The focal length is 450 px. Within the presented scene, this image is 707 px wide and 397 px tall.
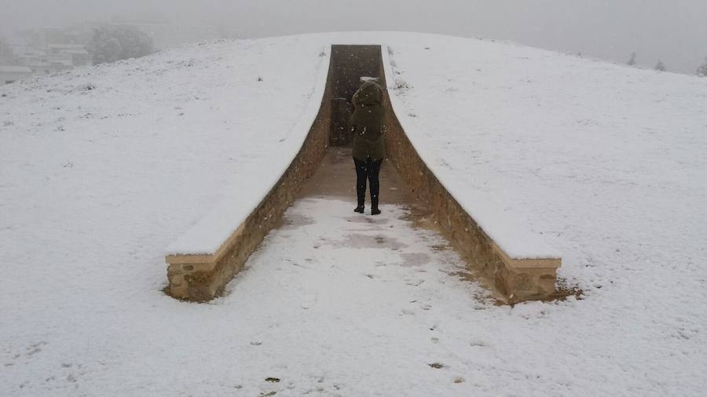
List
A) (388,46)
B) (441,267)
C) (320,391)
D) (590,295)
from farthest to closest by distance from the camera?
(388,46)
(441,267)
(590,295)
(320,391)

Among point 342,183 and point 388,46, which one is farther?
point 388,46

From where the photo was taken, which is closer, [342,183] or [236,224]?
[236,224]

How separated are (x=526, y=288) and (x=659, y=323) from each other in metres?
0.91

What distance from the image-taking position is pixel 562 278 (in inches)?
154

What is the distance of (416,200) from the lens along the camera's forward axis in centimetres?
741

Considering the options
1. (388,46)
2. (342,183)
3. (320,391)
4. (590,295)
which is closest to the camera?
(320,391)

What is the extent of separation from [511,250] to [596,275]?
0.96 m

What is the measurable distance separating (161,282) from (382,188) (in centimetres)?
513

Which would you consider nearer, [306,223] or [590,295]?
[590,295]

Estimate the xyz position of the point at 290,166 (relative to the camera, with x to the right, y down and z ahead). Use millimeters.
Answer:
(-959, -482, 6859)

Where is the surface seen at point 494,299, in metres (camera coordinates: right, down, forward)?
(1.18, 0.85, 3.79)

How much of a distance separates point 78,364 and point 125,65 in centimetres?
1949

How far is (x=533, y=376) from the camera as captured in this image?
9.14 ft

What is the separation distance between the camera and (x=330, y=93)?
48.0ft

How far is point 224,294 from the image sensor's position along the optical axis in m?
3.77

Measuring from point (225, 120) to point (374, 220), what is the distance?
18.4ft

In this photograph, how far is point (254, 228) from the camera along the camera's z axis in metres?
4.79

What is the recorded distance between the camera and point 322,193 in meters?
7.93

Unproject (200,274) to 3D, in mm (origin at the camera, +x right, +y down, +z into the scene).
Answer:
(-1218, 604, 3605)

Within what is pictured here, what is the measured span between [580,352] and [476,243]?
155 cm

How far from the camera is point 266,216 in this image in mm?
5328

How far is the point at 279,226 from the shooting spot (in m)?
5.73
